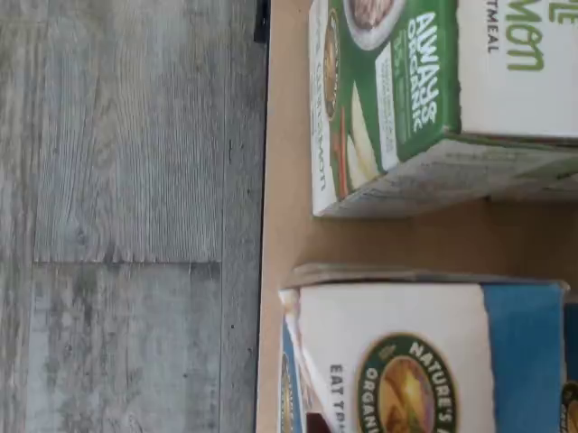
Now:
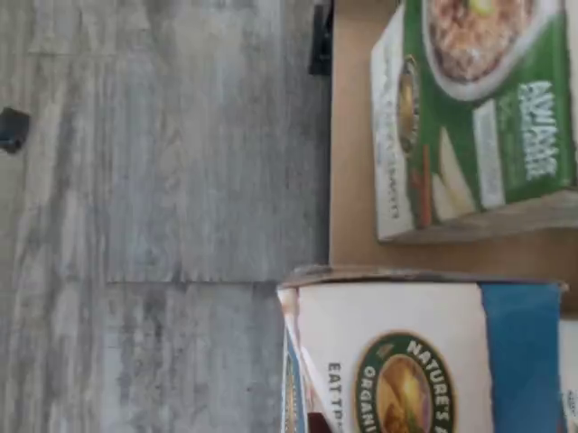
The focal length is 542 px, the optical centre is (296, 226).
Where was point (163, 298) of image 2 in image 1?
[93, 279]
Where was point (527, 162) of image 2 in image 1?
[414, 111]
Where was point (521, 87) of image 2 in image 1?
[410, 23]
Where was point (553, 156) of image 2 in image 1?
[434, 100]
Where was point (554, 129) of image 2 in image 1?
[437, 68]
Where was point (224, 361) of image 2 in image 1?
[159, 346]
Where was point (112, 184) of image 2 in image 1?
[40, 157]
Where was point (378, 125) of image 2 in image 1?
[312, 93]
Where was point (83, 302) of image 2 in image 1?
[8, 282]
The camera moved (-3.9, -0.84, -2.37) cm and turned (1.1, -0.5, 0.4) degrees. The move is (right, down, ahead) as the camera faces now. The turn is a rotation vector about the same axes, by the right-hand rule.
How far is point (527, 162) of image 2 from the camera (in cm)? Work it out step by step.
Same point in image 1: (414, 111)
Lens distortion: small
Without the rotation = (414, 111) rotated by (-1.1, 0.5, -0.4) degrees = (418, 121)
Shift in x = 418 - 527 = -109 px
Pixels from centre = 418 - 296 = 122 px
Depth = (focal length * move right - pixels from centre * move ahead) / shift = (542 * (-3.9) - 122 * (-2.37)) / (-109) = (-2113.8 - (-289.14)) / (-109) = -1824.66 / (-109) = 16.7 cm
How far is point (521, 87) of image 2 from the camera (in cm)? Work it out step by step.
Same point in image 1: (410, 23)
Lens distortion: small
Without the rotation = (410, 23) rotated by (-1.1, 0.5, -0.4) degrees = (413, 34)
Shift in x = 413 - 521 = -108 px
Pixels from centre = 413 - 296 = 117 px
Depth = (focal length * move right - pixels from centre * move ahead) / shift = (542 * (-3.9) - 117 * (-2.37)) / (-108) = (-2113.8 - (-277.29)) / (-108) = -1836.51 / (-108) = 17.0 cm
